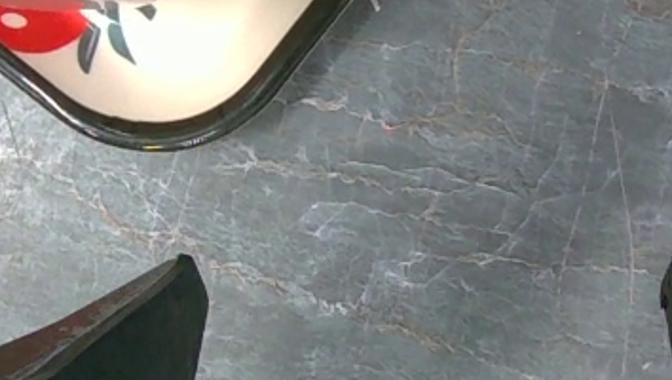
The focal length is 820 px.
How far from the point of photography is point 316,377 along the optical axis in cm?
26.8

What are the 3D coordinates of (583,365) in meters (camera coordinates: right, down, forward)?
(0.081, 0.057, 0.260)

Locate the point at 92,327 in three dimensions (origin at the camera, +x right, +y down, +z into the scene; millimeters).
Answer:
(-31, 18, 112)

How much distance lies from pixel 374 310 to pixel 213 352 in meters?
0.053

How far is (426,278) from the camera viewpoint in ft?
0.858

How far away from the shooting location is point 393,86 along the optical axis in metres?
0.255

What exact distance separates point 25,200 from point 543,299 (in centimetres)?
16.6

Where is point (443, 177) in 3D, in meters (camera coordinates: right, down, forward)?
(0.034, -0.004, 0.257)

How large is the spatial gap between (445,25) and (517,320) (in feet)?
0.317

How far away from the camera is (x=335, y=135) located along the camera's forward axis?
259 millimetres

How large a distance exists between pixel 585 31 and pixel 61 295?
18.5cm

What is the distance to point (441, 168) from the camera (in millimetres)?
257

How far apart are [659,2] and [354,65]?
9.7cm

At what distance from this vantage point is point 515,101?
0.252m

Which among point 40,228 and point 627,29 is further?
point 40,228

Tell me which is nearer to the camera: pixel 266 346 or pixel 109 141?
pixel 109 141

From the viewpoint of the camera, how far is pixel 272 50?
245 mm

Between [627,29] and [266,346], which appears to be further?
[266,346]

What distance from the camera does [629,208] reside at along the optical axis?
0.253 metres

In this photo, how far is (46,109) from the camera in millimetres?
249

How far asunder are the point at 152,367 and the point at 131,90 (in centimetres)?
14.4
